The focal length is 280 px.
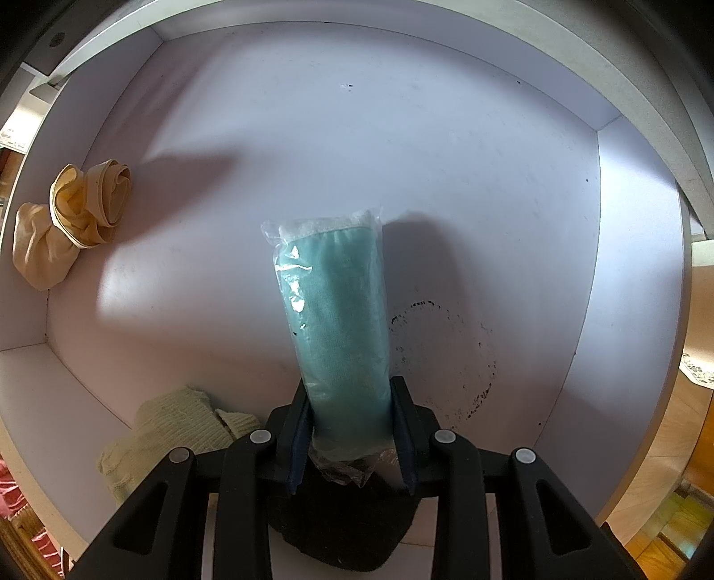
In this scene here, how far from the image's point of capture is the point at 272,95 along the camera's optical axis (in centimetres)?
11.8

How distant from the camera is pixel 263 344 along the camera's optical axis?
0.424ft

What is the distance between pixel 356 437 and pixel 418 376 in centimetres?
4.6

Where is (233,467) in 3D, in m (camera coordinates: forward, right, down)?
(0.060, -0.032, 0.042)

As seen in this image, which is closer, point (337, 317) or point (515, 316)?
point (337, 317)

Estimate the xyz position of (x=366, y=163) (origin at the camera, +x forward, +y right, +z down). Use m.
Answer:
(0.121, 0.007, -0.072)

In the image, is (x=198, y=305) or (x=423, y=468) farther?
(x=198, y=305)

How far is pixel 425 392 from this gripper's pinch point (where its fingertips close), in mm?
36

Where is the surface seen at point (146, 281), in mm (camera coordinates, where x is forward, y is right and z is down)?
(127, -119, -16)

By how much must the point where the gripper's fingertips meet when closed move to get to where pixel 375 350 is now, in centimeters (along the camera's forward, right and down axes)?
(-3.5, 0.7, -2.2)

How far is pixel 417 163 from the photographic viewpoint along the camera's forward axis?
121mm

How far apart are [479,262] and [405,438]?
0.091 metres

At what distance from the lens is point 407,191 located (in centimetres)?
12.3

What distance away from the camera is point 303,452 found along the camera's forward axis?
81 millimetres

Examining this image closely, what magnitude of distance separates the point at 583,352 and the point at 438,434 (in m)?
0.127

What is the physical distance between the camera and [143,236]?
0.410ft

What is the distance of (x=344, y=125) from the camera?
119 millimetres

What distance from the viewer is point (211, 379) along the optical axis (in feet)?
0.429

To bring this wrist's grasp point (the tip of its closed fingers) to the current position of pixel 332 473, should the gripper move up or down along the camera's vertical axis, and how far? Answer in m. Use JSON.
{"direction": "down", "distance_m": 0.044}

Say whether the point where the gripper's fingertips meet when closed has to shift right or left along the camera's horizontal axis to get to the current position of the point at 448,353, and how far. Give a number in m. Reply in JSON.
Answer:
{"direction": "right", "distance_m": 0.046}

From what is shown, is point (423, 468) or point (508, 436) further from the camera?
point (508, 436)

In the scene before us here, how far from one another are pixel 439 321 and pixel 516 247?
0.189ft

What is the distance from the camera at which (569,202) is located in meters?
0.118

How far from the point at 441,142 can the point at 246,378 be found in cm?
16.0

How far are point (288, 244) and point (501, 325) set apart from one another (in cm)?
10.9
